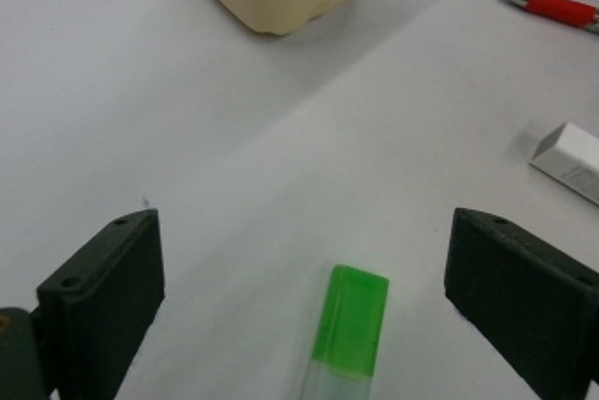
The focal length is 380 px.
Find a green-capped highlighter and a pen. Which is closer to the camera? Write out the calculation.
Green-capped highlighter: at (346, 346), depth ≈ 14.9 cm
Pen: at (578, 14), depth ≈ 23.0 cm
Compare the depths: 14.9 < 23.0
Answer: green-capped highlighter
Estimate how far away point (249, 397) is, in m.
0.15
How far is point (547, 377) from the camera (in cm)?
7.0
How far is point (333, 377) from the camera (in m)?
0.14
